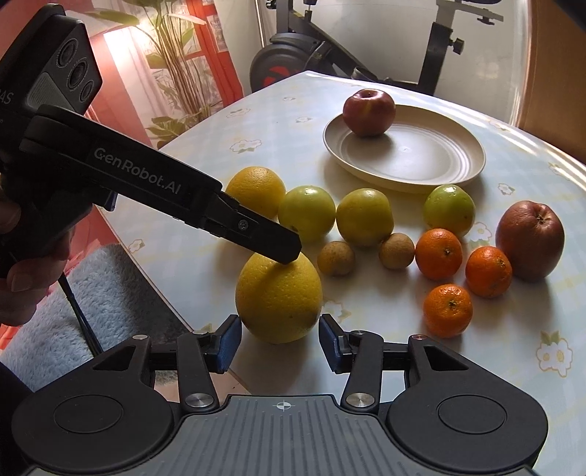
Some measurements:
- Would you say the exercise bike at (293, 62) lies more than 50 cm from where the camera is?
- yes
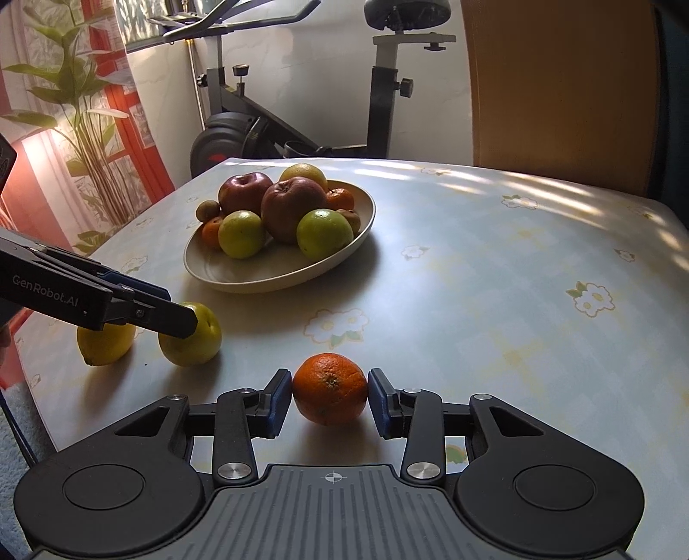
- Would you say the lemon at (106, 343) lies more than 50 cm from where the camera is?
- no
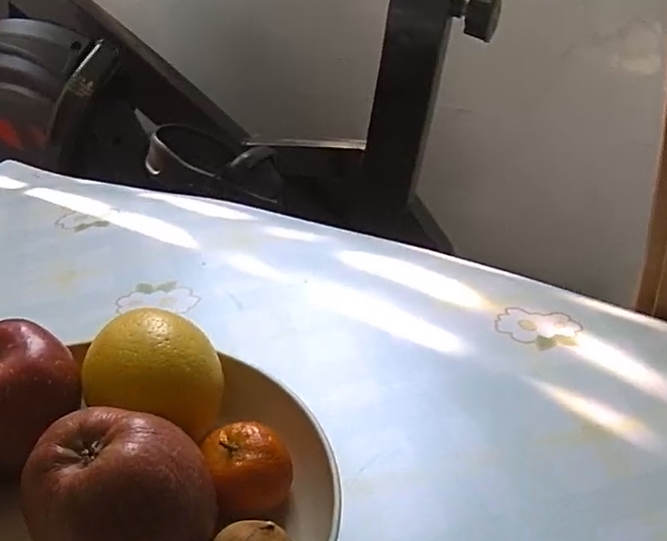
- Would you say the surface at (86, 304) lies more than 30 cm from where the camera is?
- yes
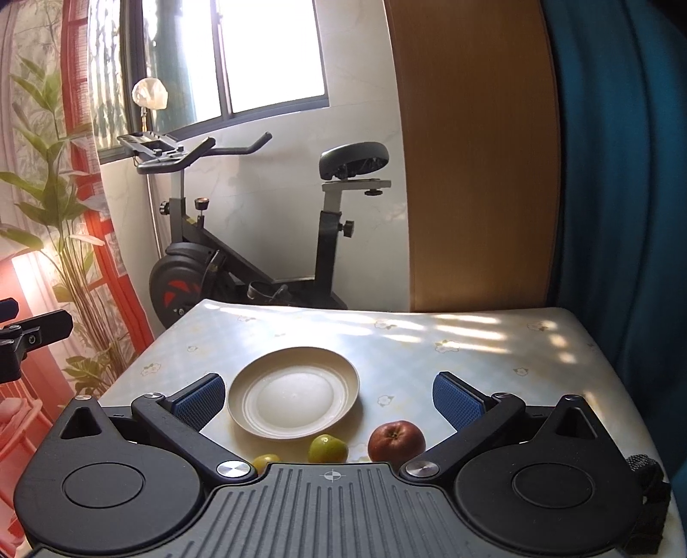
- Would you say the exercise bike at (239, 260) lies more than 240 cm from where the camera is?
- no
